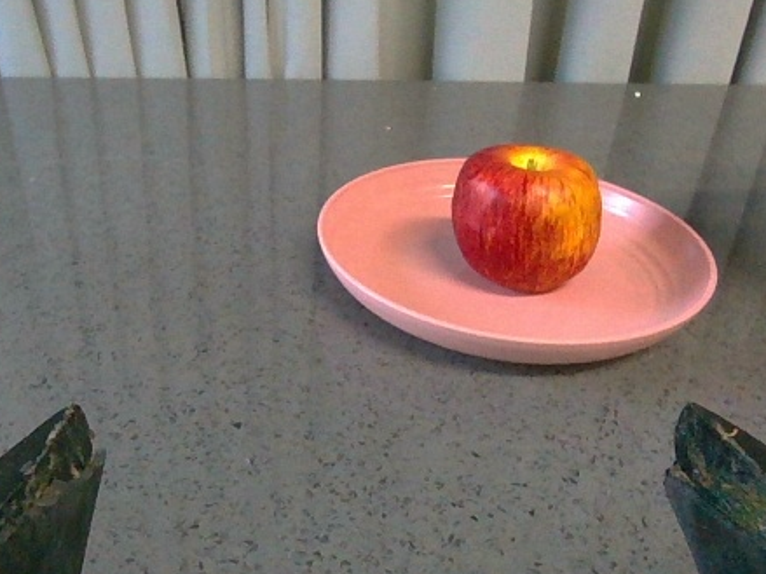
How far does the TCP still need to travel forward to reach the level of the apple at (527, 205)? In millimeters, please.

About 206 millimeters

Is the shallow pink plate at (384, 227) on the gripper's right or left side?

Right

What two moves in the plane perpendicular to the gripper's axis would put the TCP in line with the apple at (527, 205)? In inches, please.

Right: 3.5 inches, down: 2.4 inches

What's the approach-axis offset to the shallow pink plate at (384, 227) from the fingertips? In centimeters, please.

About 27.8 centimeters

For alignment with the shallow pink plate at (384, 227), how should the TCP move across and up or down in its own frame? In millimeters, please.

Right: 35 millimeters, down: 109 millimeters

